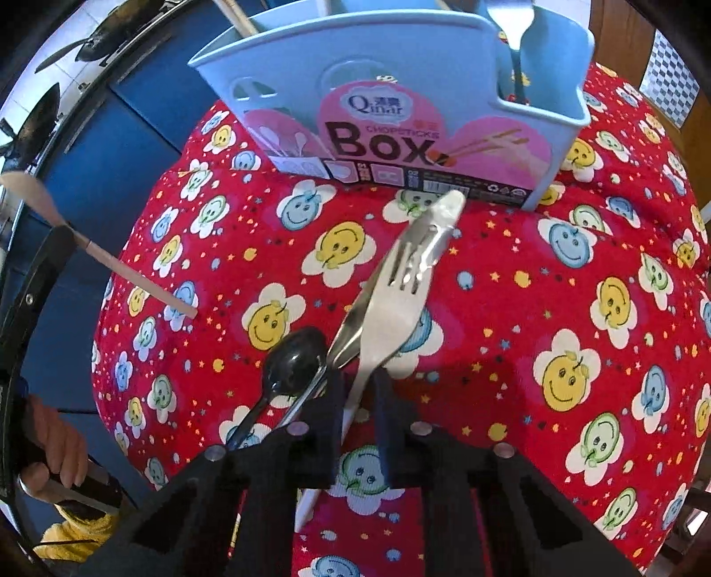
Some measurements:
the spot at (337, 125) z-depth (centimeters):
10.8
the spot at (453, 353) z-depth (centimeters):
11.8
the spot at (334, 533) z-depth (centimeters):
10.9
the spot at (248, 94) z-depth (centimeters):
9.8
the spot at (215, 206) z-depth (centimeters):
18.6
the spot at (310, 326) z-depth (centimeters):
14.0
